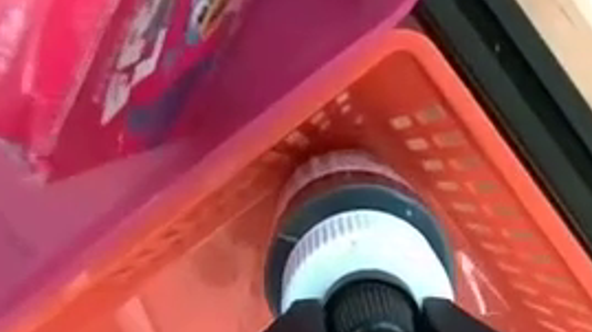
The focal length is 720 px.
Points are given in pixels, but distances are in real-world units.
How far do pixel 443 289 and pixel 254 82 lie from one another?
0.339ft

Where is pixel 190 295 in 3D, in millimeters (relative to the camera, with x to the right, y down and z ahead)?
(-30, 38, 206)

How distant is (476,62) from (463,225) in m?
0.043

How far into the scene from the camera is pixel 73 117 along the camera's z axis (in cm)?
8.5

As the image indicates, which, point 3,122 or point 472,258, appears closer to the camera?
point 3,122

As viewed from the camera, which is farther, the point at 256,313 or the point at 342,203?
the point at 256,313

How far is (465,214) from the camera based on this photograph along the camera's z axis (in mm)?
181

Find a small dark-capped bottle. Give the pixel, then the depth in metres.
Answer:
[357, 264], 0.108 metres

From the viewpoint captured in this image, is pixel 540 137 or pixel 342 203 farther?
pixel 540 137

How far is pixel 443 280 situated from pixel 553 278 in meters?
0.062

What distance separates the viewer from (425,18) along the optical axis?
183 mm

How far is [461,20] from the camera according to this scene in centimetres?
18.1

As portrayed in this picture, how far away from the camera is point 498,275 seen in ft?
0.639

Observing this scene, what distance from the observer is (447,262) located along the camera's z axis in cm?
12.0

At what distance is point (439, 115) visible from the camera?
153 mm

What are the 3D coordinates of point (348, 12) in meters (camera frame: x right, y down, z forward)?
(0.014, -0.041, 0.193)

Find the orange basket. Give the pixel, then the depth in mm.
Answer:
(500, 242), 174 mm

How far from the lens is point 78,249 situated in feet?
0.664

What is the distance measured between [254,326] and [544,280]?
0.085m
